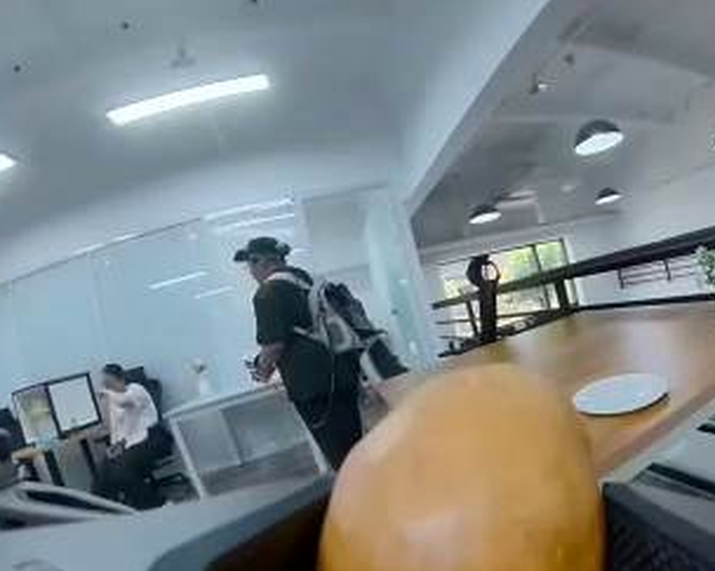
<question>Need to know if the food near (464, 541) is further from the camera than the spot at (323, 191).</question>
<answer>No.</answer>
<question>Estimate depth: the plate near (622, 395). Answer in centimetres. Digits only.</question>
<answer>40</answer>
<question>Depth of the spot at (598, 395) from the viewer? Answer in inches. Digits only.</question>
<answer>17</answer>
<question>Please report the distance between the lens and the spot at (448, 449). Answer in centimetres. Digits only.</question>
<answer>7</answer>
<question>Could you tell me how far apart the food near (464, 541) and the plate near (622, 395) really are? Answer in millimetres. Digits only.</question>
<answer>504</answer>
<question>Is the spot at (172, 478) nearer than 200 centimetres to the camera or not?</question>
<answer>No.</answer>
